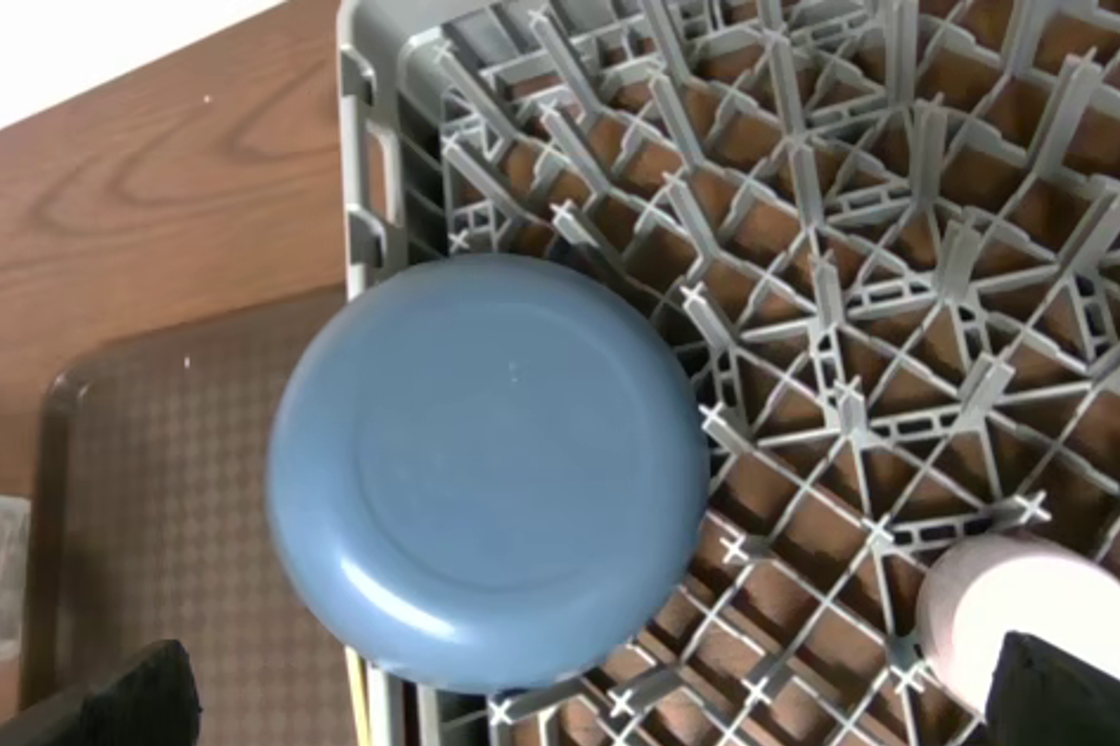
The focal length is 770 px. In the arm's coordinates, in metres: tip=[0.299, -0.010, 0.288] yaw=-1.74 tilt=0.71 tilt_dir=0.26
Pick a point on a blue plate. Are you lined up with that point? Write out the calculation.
Blue plate: at (488, 446)
Where the gripper would land if lowered vertically: (807, 618)
Gap right in the picture ≈ -0.111 m
Gap up in the picture ≈ 0.068 m
Picture right, in the arm's axes = (cos(yaw), sin(yaw)) = (cos(-1.74), sin(-1.74)) = (-0.168, -0.986)
Picture up, in the arm's axes = (-sin(yaw), cos(yaw)) = (0.986, -0.168)
Move = gap right × picture right + gap up × picture up = -0.111 × (-0.168, -0.986) + 0.068 × (0.986, -0.168) = (0.086, 0.098) m
New position = tip + move = (0.299, -0.010) + (0.086, 0.098) = (0.385, 0.088) m
Distance to move = √(0.086² + 0.098²) = 0.130 m
Lined up (within 0.02 m)? 0.130 ≥ 0.02, so no
